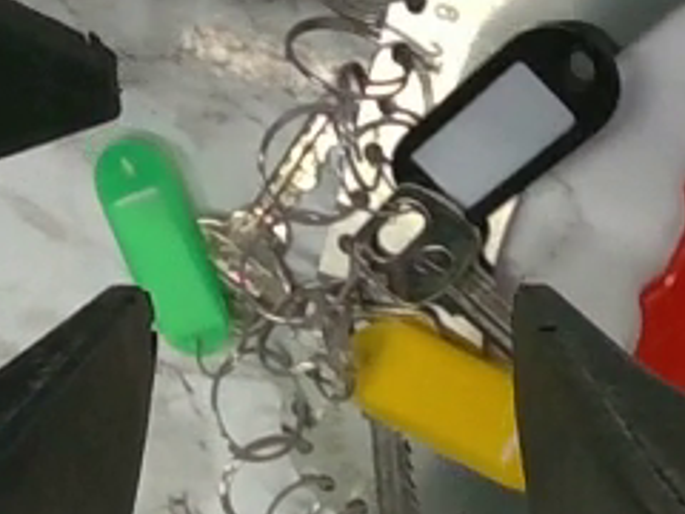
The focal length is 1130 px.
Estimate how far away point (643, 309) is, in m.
0.201
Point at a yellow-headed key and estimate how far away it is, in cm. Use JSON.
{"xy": [438, 398], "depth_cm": 21.5}
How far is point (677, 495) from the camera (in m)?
0.078
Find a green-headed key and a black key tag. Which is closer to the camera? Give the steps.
Green-headed key: pixel (158, 238), depth ~ 23.4 cm
Black key tag: pixel (506, 124), depth ~ 19.6 cm
Depths: 19.6 < 23.4
Answer: black key tag
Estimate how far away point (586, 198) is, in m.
0.202
